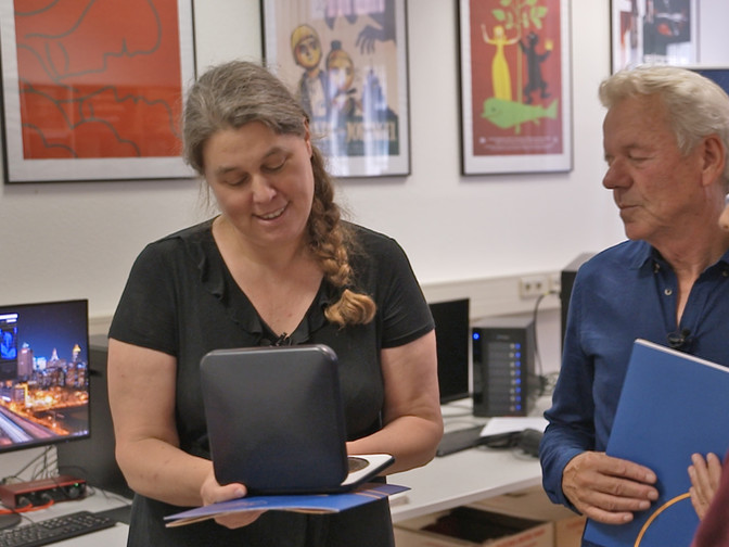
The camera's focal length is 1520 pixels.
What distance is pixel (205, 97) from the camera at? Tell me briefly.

Roughly 2.30 m from the viewpoint.

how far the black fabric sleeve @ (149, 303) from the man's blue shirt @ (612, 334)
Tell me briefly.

Around 0.71 m, point to point.

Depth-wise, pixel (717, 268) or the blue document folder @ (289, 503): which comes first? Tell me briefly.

The nearer one is the blue document folder @ (289, 503).

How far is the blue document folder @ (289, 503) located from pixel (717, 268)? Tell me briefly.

roughly 0.75 m

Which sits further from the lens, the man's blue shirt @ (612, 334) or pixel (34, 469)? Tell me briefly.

I think pixel (34, 469).

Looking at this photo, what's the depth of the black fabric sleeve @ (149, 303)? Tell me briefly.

It's roughly 2.29 m from the lens.

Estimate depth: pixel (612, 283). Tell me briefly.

That's 2.39 m.

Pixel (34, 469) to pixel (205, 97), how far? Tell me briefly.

Approximately 1.33 m.

